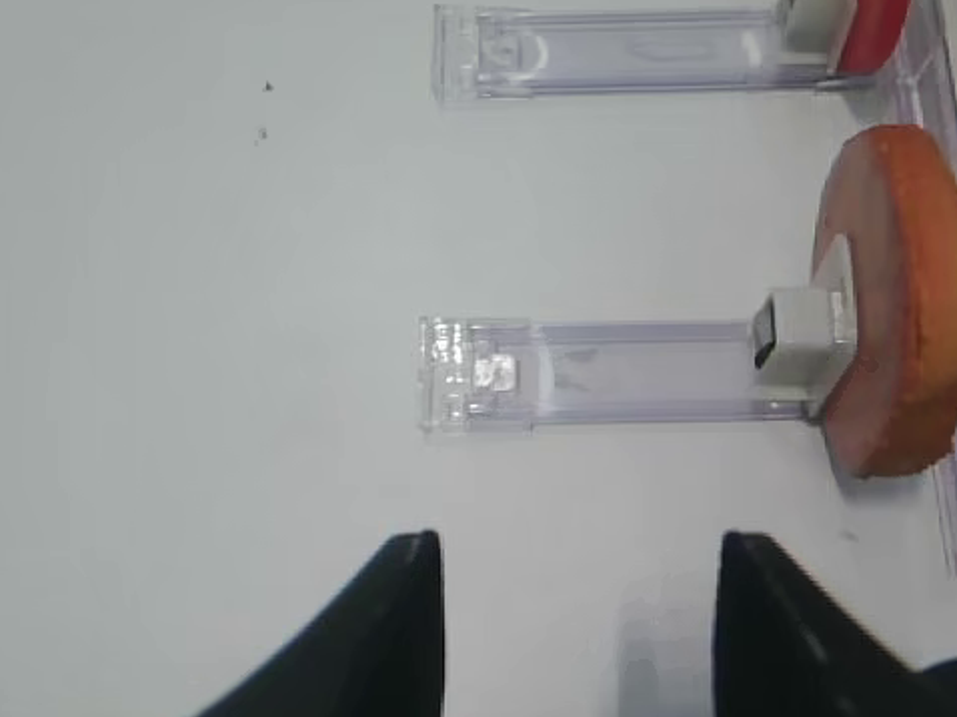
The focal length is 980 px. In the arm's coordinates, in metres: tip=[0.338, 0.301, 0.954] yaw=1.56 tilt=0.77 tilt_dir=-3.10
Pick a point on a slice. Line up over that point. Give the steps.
Slice: pixel (893, 193)
Going straight down, the gripper lands at: (600, 674)
Error right in the picture ~ 0.075 m
Error up in the picture ~ 0.105 m
Picture right, in the arm's axes = (cos(yaw), sin(yaw)) = (cos(1.56), sin(1.56)) = (0.011, 1.000)
Picture up, in the arm's axes = (-sin(yaw), cos(yaw)) = (-1.000, 0.011)
Move = error right * picture right + error up * picture up = 0.075 * (0.011, 1.000) + 0.105 * (-1.000, 0.011) = (-0.104, 0.076) m
Target = tip + move = (0.338, 0.301) + (-0.104, 0.076) = (0.234, 0.377) m
Distance to move = sqrt((-0.104)**2 + 0.076**2) = 0.129 m
Lined up before moving (within 0.02 m)? 0.129 >= 0.02, so no
